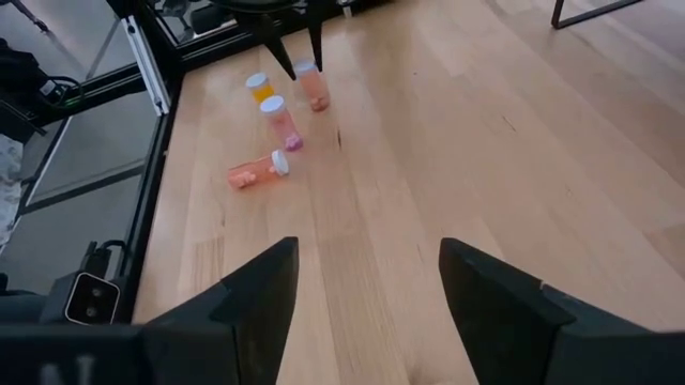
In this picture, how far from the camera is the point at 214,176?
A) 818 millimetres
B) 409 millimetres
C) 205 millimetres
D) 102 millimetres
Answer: B)
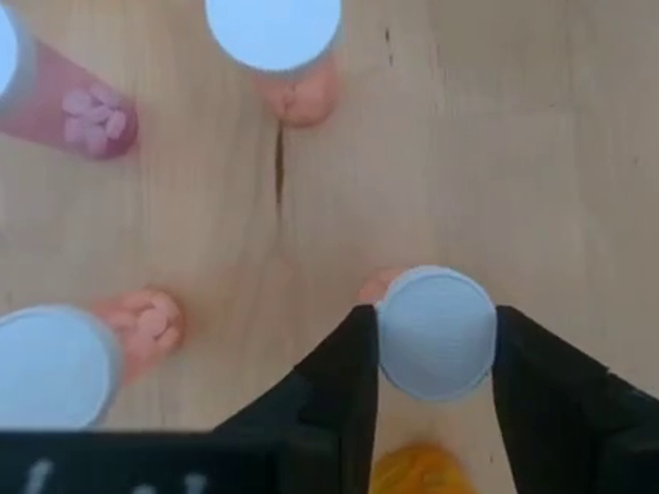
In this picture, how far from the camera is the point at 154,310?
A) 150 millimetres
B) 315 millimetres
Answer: A)
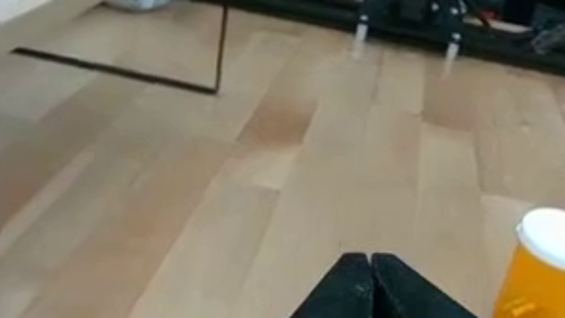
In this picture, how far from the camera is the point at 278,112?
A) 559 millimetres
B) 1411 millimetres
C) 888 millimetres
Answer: A)
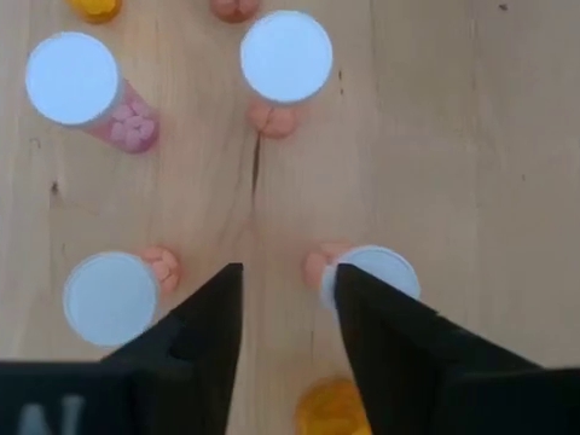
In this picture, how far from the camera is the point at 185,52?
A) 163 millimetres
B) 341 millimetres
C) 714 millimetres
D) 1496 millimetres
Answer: A)
